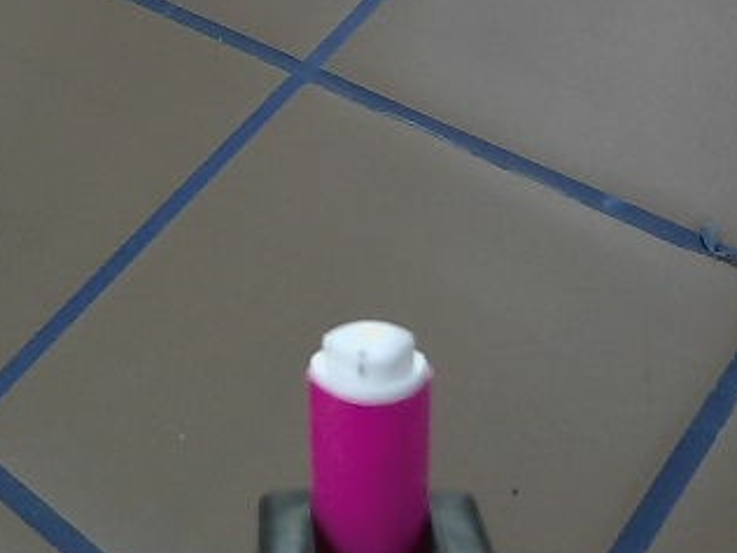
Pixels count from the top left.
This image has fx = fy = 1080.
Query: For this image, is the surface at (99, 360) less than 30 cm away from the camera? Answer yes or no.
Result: no
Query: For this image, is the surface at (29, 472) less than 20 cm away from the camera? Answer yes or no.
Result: no
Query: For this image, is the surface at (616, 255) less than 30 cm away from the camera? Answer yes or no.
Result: no
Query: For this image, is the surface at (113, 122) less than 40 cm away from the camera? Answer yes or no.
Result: no
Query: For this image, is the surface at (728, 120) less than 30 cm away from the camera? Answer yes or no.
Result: no
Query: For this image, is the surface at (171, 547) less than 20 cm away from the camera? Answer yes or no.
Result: no
